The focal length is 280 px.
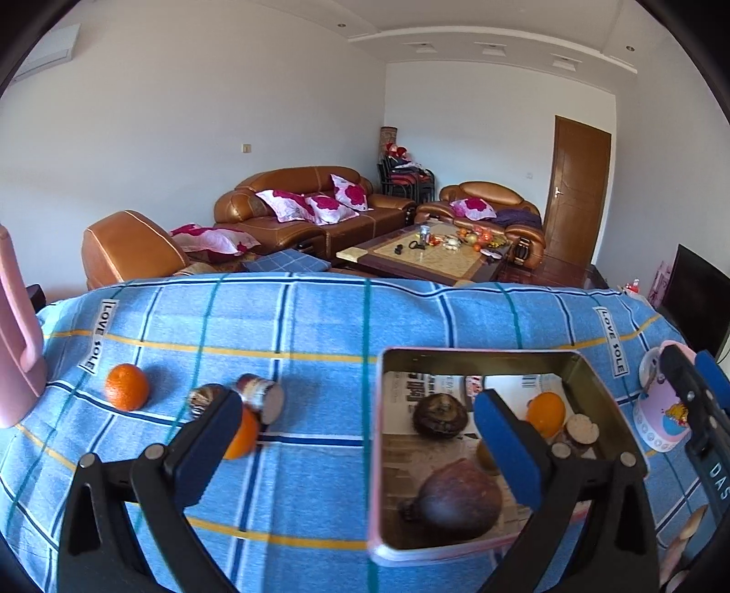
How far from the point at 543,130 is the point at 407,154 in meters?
2.162

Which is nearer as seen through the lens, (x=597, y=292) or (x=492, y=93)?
(x=597, y=292)

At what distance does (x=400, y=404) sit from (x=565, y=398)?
171 millimetres

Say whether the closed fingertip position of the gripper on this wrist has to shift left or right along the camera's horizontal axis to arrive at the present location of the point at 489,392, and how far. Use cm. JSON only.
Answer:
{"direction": "right", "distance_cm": 5.4}

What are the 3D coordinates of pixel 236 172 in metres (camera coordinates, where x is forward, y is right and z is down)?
(2.165, -1.109, -1.285)

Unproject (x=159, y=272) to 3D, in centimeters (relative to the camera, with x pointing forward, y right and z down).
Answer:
(77.5, -67.2, -13.6)

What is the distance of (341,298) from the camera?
0.265 meters

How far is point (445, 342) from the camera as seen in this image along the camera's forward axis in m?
0.245

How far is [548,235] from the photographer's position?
128.17 inches

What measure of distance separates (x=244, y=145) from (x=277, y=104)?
61.5cm

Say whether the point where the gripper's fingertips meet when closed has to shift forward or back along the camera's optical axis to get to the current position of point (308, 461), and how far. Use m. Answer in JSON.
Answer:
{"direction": "forward", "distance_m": 0.043}

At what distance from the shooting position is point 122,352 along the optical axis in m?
0.221

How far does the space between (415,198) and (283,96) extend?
215.1 cm

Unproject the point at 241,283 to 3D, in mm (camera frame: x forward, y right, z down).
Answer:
(270, -119, -29)

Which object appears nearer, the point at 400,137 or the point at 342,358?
the point at 342,358

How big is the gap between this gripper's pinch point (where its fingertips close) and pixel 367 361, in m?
0.113

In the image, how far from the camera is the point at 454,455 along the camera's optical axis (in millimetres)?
175

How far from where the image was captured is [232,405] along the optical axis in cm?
9.7

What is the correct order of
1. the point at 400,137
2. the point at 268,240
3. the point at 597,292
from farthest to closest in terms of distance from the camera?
the point at 400,137
the point at 268,240
the point at 597,292

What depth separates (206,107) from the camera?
1.633 m

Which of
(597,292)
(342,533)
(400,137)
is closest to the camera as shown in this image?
(342,533)

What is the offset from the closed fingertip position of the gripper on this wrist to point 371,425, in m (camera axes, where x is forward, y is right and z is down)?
(0.073, 0.012, 0.053)

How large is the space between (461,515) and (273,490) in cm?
11.7

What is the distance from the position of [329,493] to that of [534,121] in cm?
447.8

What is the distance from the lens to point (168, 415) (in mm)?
189

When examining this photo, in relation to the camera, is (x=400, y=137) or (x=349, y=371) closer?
(x=349, y=371)

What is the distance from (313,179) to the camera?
8.661ft
